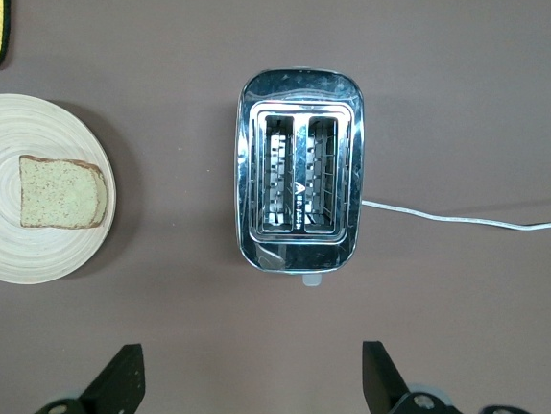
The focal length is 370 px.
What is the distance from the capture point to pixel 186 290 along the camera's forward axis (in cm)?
65.0

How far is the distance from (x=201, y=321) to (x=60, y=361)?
26.7 centimetres

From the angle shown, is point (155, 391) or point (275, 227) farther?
point (155, 391)

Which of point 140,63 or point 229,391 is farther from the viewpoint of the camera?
point 229,391

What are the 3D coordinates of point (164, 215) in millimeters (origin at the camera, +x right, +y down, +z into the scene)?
(-189, 15, 635)

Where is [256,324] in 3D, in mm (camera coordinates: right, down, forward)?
(-33, 209, 658)

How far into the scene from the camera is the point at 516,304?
2.160 ft

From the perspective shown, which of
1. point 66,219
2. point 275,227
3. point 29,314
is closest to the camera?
point 275,227

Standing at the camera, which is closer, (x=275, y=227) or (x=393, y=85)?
(x=275, y=227)

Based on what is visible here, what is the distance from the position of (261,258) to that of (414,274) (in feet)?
1.07

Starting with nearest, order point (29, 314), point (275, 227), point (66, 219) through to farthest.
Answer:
point (275, 227) < point (66, 219) < point (29, 314)

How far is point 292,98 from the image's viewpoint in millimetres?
435

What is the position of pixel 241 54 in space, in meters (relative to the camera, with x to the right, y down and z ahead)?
(-0.055, -0.247, 0.605)

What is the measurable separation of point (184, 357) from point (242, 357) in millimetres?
104

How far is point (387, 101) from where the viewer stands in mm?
615

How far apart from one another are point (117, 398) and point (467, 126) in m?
0.65

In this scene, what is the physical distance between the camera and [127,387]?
0.434 ft

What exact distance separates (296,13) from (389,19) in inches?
5.94

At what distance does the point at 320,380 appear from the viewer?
2.204 feet

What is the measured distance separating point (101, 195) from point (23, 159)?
5.67 inches

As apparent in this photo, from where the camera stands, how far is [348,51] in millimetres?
605

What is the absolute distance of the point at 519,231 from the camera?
64.3cm

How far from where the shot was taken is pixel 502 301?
65.7 cm
